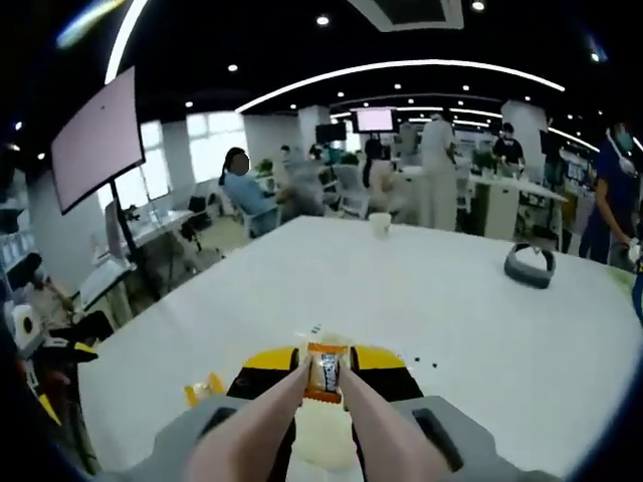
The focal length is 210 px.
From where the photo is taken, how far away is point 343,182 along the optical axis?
2.216 m

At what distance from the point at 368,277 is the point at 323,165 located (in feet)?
11.779

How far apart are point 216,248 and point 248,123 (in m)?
4.035

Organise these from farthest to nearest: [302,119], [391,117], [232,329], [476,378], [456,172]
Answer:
[302,119] > [391,117] > [456,172] > [232,329] > [476,378]

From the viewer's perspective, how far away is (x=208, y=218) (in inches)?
86.24

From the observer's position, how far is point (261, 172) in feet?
12.619

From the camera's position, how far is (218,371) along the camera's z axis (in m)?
0.306

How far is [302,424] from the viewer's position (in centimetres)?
21.8

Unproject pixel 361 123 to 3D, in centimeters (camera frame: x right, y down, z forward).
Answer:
(45.5, -160.2, 234.0)

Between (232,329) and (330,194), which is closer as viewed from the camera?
(232,329)

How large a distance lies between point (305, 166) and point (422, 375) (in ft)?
8.050

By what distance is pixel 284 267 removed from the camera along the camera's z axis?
624 millimetres

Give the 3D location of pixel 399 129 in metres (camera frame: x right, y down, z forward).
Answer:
(0.945, -1.534, 2.293)

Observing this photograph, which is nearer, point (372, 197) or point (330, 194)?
point (372, 197)

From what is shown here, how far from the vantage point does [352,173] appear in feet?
6.543

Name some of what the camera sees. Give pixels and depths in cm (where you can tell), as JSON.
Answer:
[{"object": "white table", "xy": [462, 301], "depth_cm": 39.4}, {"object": "hexagonal container", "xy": [319, 442]}, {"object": "small orange-wrapped snack", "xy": [324, 371], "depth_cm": 9.2}]

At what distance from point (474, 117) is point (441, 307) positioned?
674.3 centimetres

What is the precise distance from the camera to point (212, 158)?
4.269 metres
